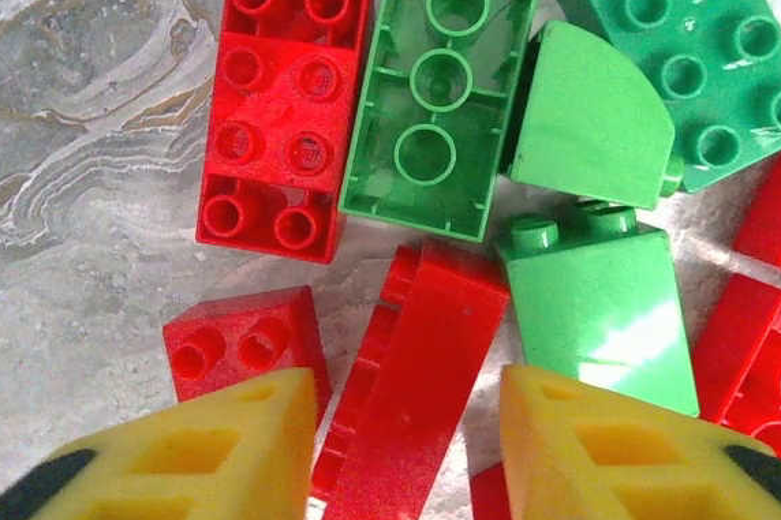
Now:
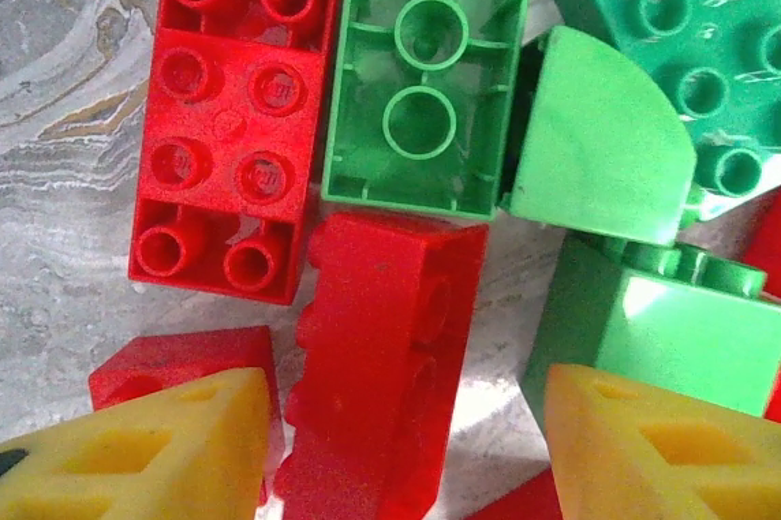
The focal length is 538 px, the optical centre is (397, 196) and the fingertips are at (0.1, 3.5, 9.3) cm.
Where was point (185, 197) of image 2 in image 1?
[243, 171]
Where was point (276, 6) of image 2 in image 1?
[317, 11]
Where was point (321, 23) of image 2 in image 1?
[354, 26]
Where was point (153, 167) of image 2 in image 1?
[217, 146]
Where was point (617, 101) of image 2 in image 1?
[605, 84]
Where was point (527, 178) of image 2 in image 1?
[526, 148]
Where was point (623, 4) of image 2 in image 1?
[612, 2]
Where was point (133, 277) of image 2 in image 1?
[199, 240]
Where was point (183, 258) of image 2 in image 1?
[241, 222]
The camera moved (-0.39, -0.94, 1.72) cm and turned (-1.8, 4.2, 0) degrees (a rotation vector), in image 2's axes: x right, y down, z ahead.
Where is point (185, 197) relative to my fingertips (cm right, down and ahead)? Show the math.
Same point in image 1: (243, 171)
Lens distortion: small
With the camera's turn undone = (243, 171) rotated by (1.8, -4.2, 0) degrees = (199, 153)
Disparity in y = 153 − 197 = -44 px
Pixels from centre = 153 − 196 = -43 px
Depth = (focal length × move down − pixels from centre × move ahead) / disparity = (538 × (-0.94) − (-43) × 1.72) / (-44) = (-505.72 − (-73.96)) / (-44) = -431.76 / (-44) = 9.8 cm
Right of the camera = (x − centre x) × depth / focal length = (185 − 397) × 9.8 / 538 = -3.9 cm
Down from the camera = (y − centre y) × depth / focal length = (197 − 196) × 9.8 / 538 = 0.0 cm
From the fingertips = (right, down, depth) − fingertips = (-3.9, 0.0, 9.8) − (0.1, 3.5, 9.3) = (-4.0, -3.5, 0.5) cm
Between the fingers? no
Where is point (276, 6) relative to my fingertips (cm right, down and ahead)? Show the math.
Same point in image 1: (317, 11)
Lens distortion: small
With the camera's turn undone = (317, 11) rotated by (1.8, -4.2, 0) degrees = (275, -11)
Disparity in y = -11 − 6 = -17 px
Pixels from centre = -11 − 196 = -207 px
Depth = (focal length × move down − pixels from centre × move ahead) / disparity = (538 × (-0.94) − (-207) × 1.72) / (-17) = (-505.72 − (-356.04)) / (-17) = -149.68 / (-17) = 8.8 cm
Right of the camera = (x − centre x) × depth / focal length = (276 − 397) × 8.8 / 538 = -2.0 cm
Down from the camera = (y − centre y) × depth / focal length = (6 − 196) × 8.8 / 538 = -3.1 cm
From the fingertips = (right, down, depth) − fingertips = (-2.0, -3.1, 8.8) − (0.1, 3.5, 9.3) = (-2.1, -6.6, -0.5) cm
Between the fingers? no
